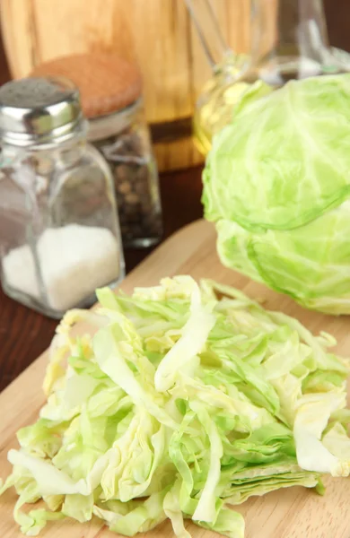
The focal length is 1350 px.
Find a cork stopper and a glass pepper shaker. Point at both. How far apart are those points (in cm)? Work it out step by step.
Cork stopper: at (97, 80), depth ≈ 63.2 cm
Glass pepper shaker: at (118, 137), depth ≈ 64.5 cm
Offset across the image ≈ 2.7 cm
Depth offset = 64.5 - 63.2 = 1.3 cm
Total distance = √(offset across the image² + depth offset²) = √(2.7² + 1.3²) = 3.0 cm
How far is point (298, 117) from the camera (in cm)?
56.0
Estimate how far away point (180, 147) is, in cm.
70.4
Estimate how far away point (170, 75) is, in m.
0.68
